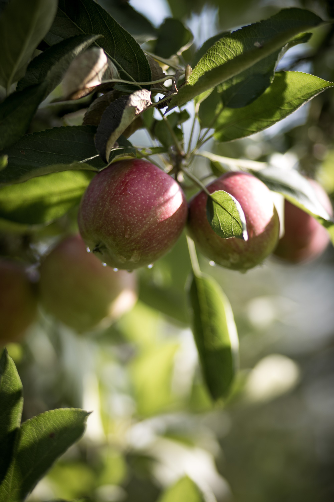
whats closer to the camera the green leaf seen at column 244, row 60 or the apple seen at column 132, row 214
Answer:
The green leaf.
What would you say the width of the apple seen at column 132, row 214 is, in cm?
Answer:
6.5 centimetres.
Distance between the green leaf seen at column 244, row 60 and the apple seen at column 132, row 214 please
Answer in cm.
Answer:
10.6 centimetres.
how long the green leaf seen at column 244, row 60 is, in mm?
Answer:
90 millimetres.
